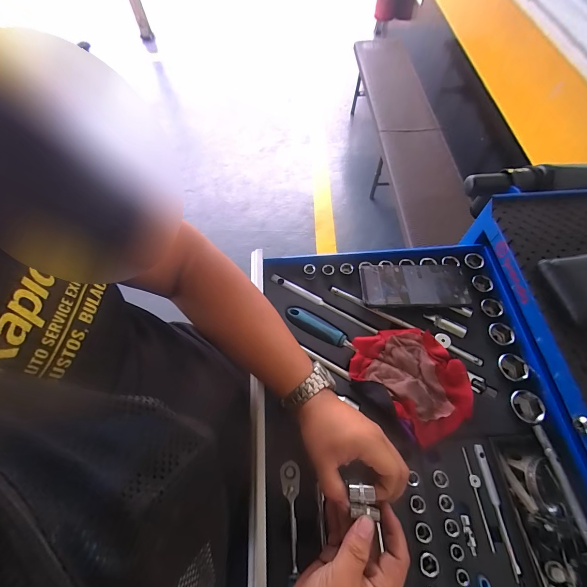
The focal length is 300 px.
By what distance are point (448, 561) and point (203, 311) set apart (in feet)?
1.287

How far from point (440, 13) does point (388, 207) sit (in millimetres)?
1063

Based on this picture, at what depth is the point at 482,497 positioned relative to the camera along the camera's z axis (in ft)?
1.201

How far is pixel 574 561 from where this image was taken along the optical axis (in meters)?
0.338

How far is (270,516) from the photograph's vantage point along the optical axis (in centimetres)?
36.8

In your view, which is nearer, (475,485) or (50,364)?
(50,364)

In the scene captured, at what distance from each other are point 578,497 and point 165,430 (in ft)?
1.492

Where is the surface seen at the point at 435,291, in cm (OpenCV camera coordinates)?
(22.3, -0.4, 47.4)

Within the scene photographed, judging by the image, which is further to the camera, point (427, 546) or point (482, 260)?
point (482, 260)

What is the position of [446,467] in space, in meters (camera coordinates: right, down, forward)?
(0.192, 0.217, 0.380)

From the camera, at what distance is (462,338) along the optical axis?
1.513 ft

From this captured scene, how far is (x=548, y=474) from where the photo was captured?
0.372m

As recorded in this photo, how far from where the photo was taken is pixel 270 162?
6.697 feet

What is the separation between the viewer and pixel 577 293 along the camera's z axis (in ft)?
1.224

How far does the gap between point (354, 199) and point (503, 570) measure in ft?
5.560

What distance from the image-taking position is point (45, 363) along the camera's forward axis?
0.599ft

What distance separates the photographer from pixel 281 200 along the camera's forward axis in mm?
1810

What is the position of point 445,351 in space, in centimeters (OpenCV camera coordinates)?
(22.1, 8.3, 44.0)

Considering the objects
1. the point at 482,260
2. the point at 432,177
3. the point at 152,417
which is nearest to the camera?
the point at 152,417

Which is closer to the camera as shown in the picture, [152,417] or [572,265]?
[152,417]

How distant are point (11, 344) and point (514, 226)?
0.576 metres

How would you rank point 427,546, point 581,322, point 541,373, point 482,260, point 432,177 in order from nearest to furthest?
point 427,546 → point 581,322 → point 541,373 → point 482,260 → point 432,177

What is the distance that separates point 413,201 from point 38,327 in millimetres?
1404
